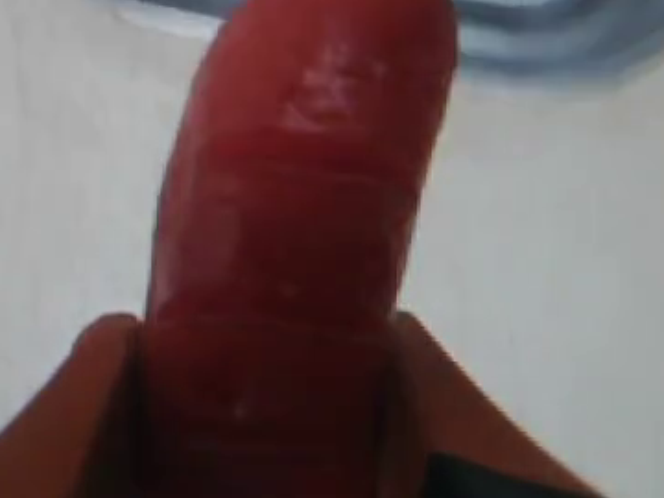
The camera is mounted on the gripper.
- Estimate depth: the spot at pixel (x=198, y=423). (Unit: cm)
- 9.4 cm
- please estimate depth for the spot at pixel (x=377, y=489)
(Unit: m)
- 0.080 m
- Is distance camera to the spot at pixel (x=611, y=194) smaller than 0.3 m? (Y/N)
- Y
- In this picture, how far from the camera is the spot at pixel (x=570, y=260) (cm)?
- 25.0 cm
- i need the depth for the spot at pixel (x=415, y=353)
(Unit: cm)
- 10.9 cm
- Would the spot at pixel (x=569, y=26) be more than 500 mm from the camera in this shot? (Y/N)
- N
